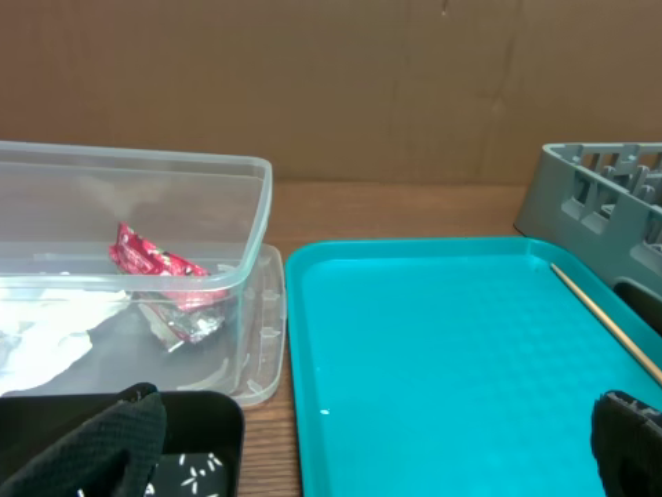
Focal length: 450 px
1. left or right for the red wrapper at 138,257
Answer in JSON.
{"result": "left"}
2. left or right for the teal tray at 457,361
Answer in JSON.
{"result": "right"}
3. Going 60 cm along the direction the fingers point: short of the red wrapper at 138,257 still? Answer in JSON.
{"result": false}
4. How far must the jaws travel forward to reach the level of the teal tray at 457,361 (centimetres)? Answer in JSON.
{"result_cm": 20}
